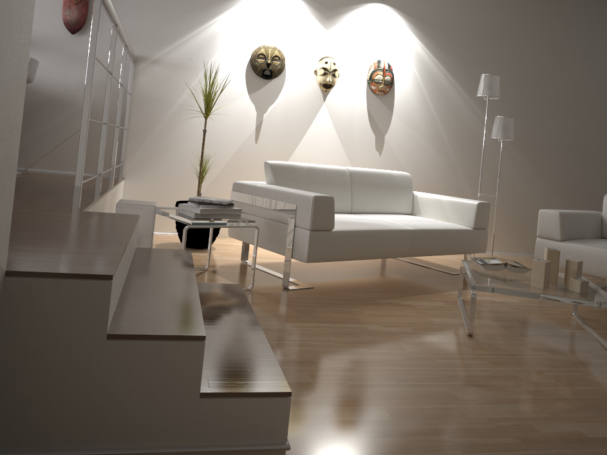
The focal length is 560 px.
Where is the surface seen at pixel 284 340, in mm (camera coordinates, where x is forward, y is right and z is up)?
(2522, -79, -479)

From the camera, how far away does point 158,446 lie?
62.1 inches

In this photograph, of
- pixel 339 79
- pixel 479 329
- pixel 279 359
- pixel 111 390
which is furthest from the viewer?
pixel 339 79

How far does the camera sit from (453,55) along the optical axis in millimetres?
5295

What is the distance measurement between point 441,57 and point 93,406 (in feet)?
15.4

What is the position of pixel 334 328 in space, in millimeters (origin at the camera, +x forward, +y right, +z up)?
(2761, 147, -470)

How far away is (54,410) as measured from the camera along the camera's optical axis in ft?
4.93

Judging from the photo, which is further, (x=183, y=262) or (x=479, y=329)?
(x=479, y=329)

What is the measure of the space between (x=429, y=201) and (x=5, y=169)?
3685 mm

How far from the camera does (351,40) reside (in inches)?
199

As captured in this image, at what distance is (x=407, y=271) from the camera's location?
4320 millimetres

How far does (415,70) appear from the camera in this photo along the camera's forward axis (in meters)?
5.23

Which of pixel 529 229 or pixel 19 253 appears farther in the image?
pixel 529 229

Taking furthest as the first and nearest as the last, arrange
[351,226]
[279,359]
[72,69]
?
[72,69]
[351,226]
[279,359]

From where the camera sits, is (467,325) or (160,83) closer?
(467,325)

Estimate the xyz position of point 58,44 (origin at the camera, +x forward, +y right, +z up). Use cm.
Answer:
(451, -202, 150)

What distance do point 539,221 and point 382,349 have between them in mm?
2139

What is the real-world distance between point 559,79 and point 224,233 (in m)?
3.71

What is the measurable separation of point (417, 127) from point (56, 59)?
10.7 feet

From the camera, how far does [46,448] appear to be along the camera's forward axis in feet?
4.96

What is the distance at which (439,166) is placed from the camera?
543cm

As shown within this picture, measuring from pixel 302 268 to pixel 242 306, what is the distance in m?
1.68

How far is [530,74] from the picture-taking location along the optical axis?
18.1 feet
